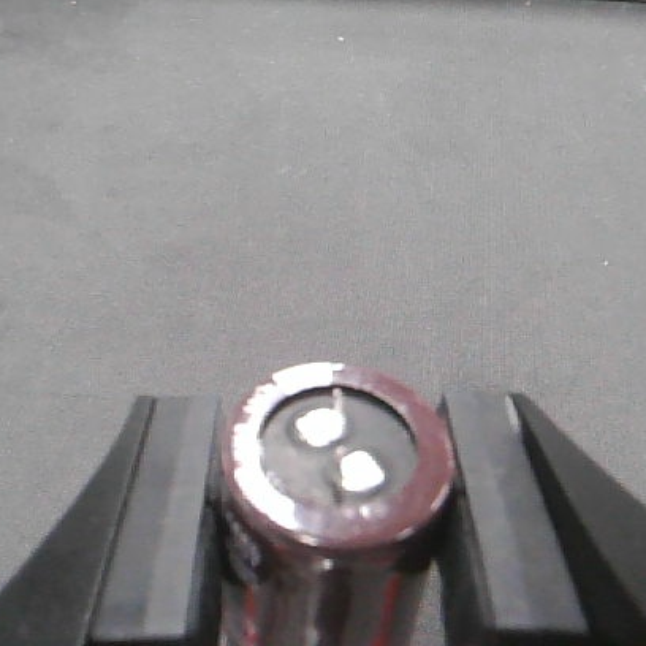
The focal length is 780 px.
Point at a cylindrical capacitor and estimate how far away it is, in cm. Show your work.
Position in the image: (338, 463)
Endpoints: (224, 504), (444, 504)
Size in the image = 444 − 224 = 220 px
True size ≈ 2.5 cm
Depth = focal length × true size ÷ size in the image = 780 × 2.5 ÷ 220 = 8.9 cm
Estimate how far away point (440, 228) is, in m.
0.61
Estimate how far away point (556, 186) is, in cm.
64.1
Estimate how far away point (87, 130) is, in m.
0.72
